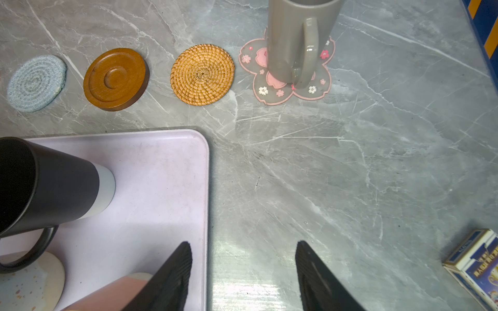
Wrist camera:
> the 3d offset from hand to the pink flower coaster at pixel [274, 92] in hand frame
Right: 2.0 in; up: 1.6 in; forward: 8.6 in.
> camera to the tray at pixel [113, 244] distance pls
9.4 in.
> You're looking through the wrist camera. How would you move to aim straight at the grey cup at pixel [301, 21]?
Right: 2.4 in; up: 4.6 in.
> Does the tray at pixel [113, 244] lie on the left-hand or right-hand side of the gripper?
Left.
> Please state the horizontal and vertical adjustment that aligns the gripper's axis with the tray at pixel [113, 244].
Left: 6.9 in; down: 5.0 in.
